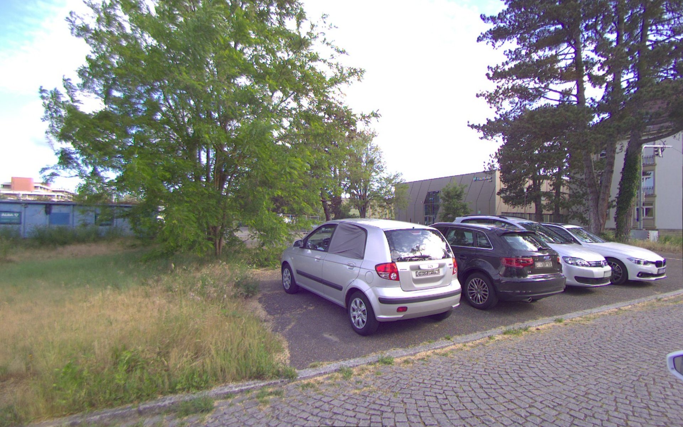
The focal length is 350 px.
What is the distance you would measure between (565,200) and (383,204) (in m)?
22.0

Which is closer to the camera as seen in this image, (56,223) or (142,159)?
(142,159)

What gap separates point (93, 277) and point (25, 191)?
1234 cm

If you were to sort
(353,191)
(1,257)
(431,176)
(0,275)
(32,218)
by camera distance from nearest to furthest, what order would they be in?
(0,275) < (1,257) < (32,218) < (353,191) < (431,176)

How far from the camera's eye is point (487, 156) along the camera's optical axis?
26646 millimetres

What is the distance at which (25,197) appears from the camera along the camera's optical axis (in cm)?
1472

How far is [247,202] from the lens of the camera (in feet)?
29.4

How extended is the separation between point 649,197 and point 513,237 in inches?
1900

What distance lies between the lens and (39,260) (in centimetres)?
846

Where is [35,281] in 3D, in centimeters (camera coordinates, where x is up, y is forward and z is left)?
(-119, 667, 588)

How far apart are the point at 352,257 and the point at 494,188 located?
198ft

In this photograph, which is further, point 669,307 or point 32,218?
point 32,218

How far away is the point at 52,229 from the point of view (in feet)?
41.2

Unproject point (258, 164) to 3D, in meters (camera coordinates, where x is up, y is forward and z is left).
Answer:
(1.01, 7.09, 1.73)

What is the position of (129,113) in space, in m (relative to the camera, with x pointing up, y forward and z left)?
(2.47, 8.77, 5.37)

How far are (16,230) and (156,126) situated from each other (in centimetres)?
899

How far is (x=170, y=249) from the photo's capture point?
27.3 feet

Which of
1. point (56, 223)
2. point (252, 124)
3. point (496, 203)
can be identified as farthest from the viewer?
point (496, 203)

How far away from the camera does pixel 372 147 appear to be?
45.4 meters

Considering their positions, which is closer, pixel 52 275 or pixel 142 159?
pixel 142 159

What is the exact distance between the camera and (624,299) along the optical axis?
7.24 m

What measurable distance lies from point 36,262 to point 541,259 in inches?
431

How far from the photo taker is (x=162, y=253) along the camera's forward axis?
8.30 m
